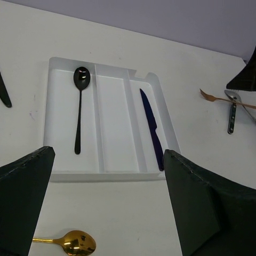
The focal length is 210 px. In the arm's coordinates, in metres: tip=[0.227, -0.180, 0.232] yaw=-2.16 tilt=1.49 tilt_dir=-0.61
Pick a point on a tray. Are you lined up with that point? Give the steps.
Tray: pixel (105, 176)
Going straight down, the gripper lands at: (62, 217)
Error right in the image ≈ 0.062 m
Error up in the image ≈ 0.071 m
Image right, in the arm's axes = (cos(yaw), sin(yaw)) = (cos(-2.16), sin(-2.16)) = (-0.556, -0.831)
Image up, in the arm's axes = (-sin(yaw), cos(yaw)) = (0.831, -0.556)
Move = error right × image right + error up × image up = 0.062 × (-0.556, -0.831) + 0.071 × (0.831, -0.556) = (0.025, -0.091) m
Target = tip + move = (0.227, -0.180) + (0.025, -0.091) = (0.252, -0.271) m
Length of the move = √(0.025² + (-0.091)²) = 0.094 m
Lined up (within 0.02 m)? 0.094 ≥ 0.02, so no
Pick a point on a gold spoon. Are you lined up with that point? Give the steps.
Gold spoon: pixel (70, 242)
Going straight down, the gripper lands at: (62, 217)
Error right in the image ≈ 0.016 m
Error up in the image ≈ -0.035 m
Image right, in the arm's axes = (cos(yaw), sin(yaw)) = (cos(-2.16), sin(-2.16)) = (-0.556, -0.831)
Image up, in the arm's axes = (-sin(yaw), cos(yaw)) = (0.831, -0.556)
Move = error right × image right + error up × image up = 0.016 × (-0.556, -0.831) + (-0.035) × (0.831, -0.556) = (-0.038, 0.006) m
Target = tip + move = (0.227, -0.180) + (-0.038, 0.006) = (0.189, -0.174) m
Length of the move = √((-0.038)² + 0.006²) = 0.038 m
Lined up (within 0.02 m)? 0.038 ≥ 0.02, so no
